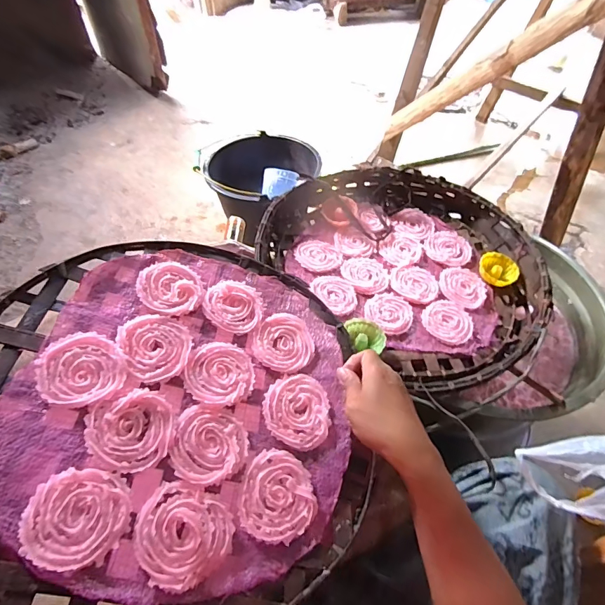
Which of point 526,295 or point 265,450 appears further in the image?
point 526,295

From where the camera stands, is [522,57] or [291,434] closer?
[291,434]

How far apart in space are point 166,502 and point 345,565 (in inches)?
10.38

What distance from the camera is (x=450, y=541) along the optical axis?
34.5cm

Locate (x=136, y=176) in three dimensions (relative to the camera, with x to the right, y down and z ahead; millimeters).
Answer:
(-621, -472, 1492)

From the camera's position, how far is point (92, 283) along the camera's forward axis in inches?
17.16

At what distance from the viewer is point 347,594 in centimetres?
47.1

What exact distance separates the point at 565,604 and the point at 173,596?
0.381 meters

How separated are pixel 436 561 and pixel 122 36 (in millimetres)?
2243

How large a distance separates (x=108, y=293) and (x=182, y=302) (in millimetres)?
79

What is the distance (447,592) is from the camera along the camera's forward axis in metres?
0.351

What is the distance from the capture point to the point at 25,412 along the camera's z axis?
34.7 centimetres

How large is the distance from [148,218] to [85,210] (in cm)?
22.7

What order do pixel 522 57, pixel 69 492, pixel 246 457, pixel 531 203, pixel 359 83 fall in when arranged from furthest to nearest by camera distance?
pixel 359 83, pixel 531 203, pixel 522 57, pixel 246 457, pixel 69 492

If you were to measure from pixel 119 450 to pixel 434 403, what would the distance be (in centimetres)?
34.9

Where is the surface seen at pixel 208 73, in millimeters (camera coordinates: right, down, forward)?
(-484, -1184, 2060)

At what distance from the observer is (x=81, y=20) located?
80.10 inches

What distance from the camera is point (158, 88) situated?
184.7 centimetres

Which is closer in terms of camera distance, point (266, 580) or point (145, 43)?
point (266, 580)

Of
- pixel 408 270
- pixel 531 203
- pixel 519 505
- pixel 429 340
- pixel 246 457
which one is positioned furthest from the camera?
pixel 531 203

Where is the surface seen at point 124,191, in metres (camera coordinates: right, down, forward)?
(-0.627, -0.393, 1.408)

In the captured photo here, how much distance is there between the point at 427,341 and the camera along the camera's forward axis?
23.10 inches

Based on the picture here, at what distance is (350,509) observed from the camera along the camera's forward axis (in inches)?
15.94
